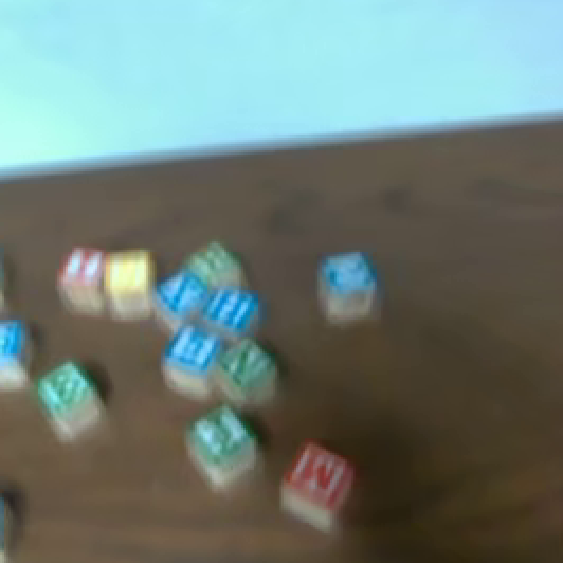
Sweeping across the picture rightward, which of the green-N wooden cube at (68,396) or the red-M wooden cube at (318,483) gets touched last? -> The red-M wooden cube.
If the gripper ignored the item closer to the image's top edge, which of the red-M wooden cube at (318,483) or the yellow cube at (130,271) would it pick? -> The red-M wooden cube.
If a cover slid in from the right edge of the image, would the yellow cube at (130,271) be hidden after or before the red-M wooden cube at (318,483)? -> After.
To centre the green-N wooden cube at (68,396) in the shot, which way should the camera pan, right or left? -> Left.
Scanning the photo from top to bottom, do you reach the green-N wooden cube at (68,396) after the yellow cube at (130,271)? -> Yes.
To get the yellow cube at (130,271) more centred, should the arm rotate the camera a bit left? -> Yes.
